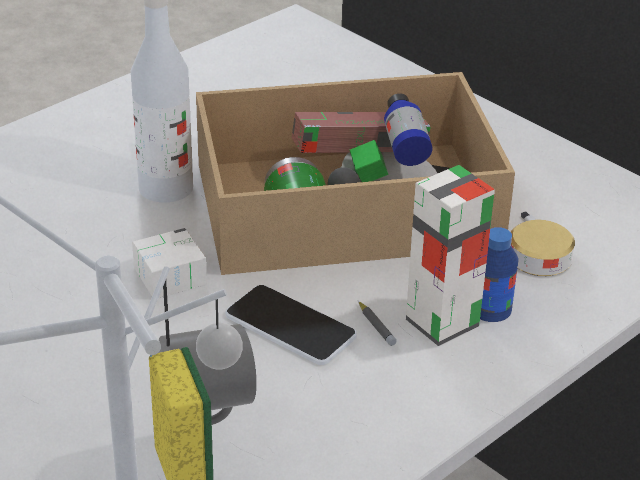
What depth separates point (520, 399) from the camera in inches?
63.31

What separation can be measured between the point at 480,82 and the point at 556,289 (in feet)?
2.118

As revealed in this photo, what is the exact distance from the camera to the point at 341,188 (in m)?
1.739

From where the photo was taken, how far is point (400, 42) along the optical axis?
243.5 cm

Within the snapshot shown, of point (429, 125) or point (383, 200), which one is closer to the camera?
point (383, 200)

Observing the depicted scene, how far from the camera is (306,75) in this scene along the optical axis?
220.3 cm

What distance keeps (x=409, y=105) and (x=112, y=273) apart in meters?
0.760

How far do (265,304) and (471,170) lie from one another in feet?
1.312

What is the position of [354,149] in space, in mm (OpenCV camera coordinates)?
(47, -123, 1885)

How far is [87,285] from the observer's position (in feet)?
5.783

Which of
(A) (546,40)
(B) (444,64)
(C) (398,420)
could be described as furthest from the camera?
(B) (444,64)

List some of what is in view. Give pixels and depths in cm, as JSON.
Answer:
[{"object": "box", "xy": [172, 255], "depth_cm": 174.5}, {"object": "phone", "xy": [291, 324], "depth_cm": 169.6}]

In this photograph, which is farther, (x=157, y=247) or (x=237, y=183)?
(x=237, y=183)

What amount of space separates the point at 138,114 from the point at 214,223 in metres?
0.180

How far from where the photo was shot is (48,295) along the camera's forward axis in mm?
1745

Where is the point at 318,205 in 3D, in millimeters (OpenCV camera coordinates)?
(-2, -43, 1748)

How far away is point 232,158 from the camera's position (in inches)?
78.17

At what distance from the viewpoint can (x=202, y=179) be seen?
1.944 meters
